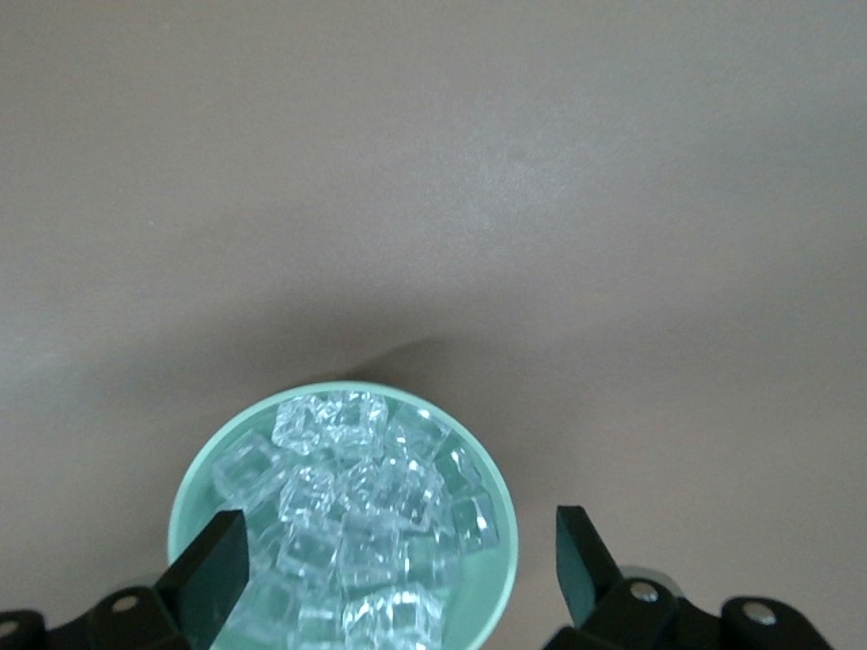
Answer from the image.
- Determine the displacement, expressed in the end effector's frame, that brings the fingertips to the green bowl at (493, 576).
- right 34 millimeters / down 45 millimeters / forward 40 millimeters
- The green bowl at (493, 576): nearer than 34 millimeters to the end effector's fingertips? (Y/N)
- N
